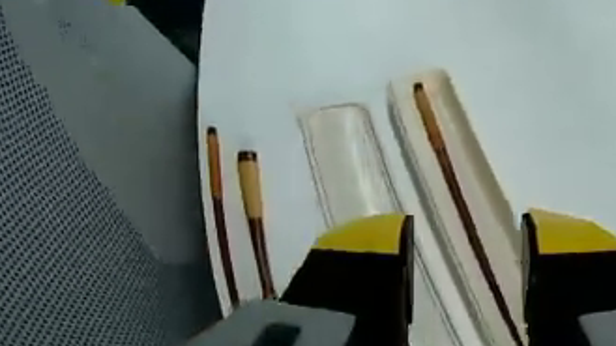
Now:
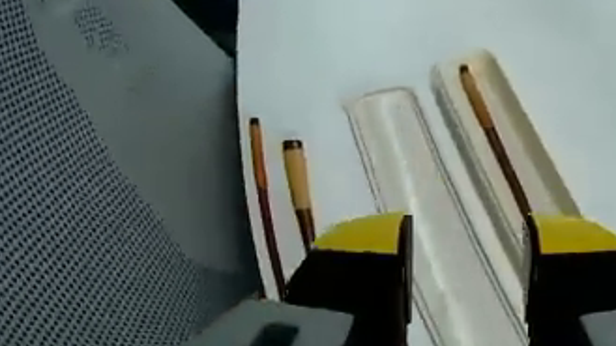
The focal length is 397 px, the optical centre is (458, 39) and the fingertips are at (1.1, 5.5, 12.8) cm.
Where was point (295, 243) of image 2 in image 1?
[247, 250]
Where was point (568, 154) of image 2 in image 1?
[515, 175]
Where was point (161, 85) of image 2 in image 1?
[125, 87]
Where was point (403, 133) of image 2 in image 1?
[355, 149]
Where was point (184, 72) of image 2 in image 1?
[146, 76]
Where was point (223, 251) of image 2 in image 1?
[181, 252]
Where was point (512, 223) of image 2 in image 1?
[454, 243]
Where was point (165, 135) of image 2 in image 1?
[126, 141]
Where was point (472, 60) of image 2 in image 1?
[427, 79]
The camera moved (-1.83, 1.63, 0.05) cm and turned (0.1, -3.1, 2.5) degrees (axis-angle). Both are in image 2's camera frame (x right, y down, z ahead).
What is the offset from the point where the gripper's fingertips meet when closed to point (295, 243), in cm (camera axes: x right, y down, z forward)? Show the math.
In image 1: (247, 250)
Lens distortion: too large to triangulate
Depth ≈ 22.3 cm
Right of the camera ≈ -10.8 cm
Down from the camera ≈ 13.6 cm
Offset = (right, down, depth) − fingertips = (-10.8, 13.6, 22.3) − (1.1, 5.5, 12.8) = (-11.9, 8.1, 9.5) cm
Is that point where the fingertips would close? no
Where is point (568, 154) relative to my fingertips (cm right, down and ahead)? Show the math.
In image 1: (515, 175)
Lens distortion: too large to triangulate
Depth ≈ 30.3 cm
Right of the camera ≈ 8.9 cm
Down from the camera ≈ 9.3 cm
Offset = (right, down, depth) − fingertips = (8.9, 9.3, 30.3) − (1.1, 5.5, 12.8) = (7.8, 3.8, 17.5) cm
Is that point where the fingertips would close? no
